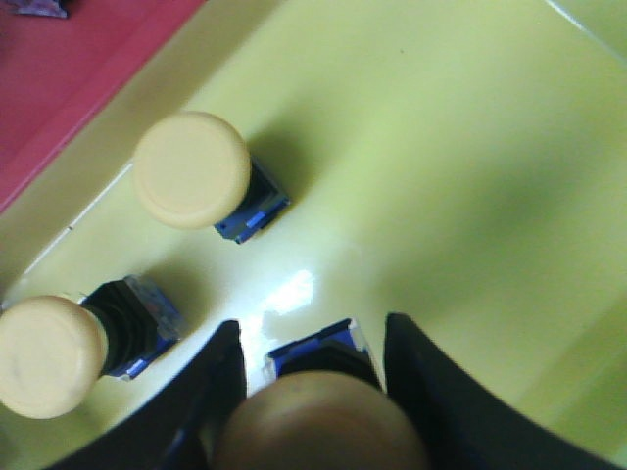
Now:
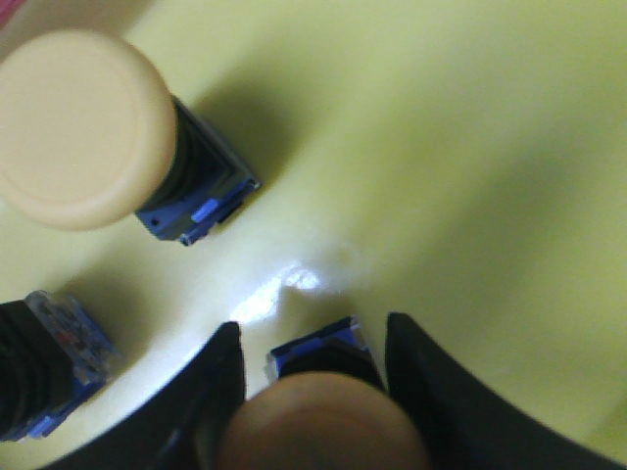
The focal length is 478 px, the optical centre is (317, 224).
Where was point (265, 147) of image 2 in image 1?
[295, 174]
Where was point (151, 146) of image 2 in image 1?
[235, 180]
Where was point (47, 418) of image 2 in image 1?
[141, 361]
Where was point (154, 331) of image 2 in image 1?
[209, 307]
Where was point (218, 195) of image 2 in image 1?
[264, 209]
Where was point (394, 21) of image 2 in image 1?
[394, 85]
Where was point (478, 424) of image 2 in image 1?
on the gripper
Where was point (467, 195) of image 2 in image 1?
[443, 214]
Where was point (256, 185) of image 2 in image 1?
[288, 202]
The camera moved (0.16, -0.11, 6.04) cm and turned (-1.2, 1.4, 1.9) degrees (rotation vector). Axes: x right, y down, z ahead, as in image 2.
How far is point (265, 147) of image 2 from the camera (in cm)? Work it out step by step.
Same point in image 1: (295, 174)
Lens distortion: small
With the camera's turn undone = (295, 174) rotated by (1.2, -1.4, -1.9) degrees = (281, 165)
Shift in y = 165 - 147 = 18 px
Pixels from centre = 165 - 224 = -59 px
Depth = (focal length * move down - pixels from centre * move ahead) / shift = (478 * (-0.11) - (-59) * 6.04) / 18 = (-52.58 - (-356.36)) / 18 = 303.78 / 18 = 16.9 cm
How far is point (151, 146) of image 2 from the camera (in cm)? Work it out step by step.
Same point in image 1: (235, 180)
Lens distortion: small
With the camera's turn undone = (235, 180) rotated by (1.2, -1.4, -1.9) degrees = (221, 173)
Shift in x = 221 - 151 = 70 px
Pixels from centre = 221 - 317 = -96 px
Depth = (focal length * move right - pixels from centre * move ahead) / shift = (478 * 0.16 - (-96) * 6.04) / 70 = (76.48 - (-579.84)) / 70 = 656.32 / 70 = 9.4 cm
